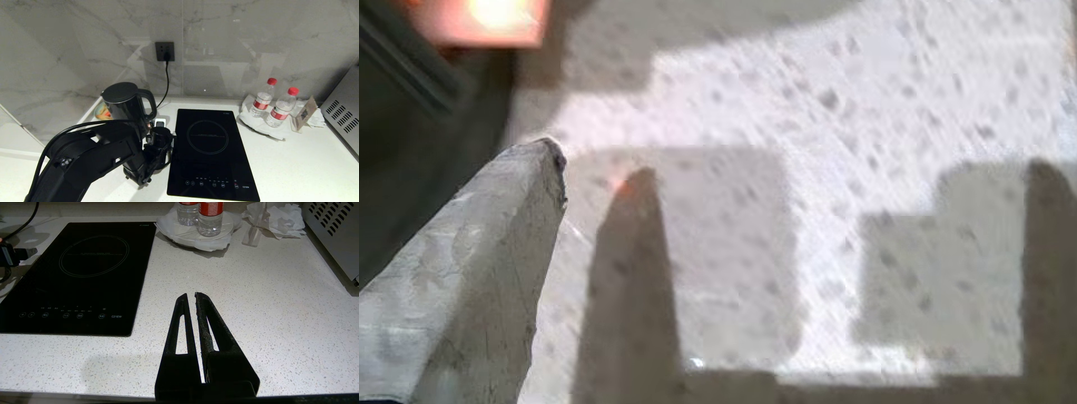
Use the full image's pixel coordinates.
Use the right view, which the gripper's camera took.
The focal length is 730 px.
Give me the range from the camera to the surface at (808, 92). 0.158 meters
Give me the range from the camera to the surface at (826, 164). 0.151 meters
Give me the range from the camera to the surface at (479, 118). 0.152 meters
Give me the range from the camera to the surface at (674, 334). 0.141 meters
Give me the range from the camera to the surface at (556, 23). 0.176 meters
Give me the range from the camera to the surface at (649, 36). 0.170 meters
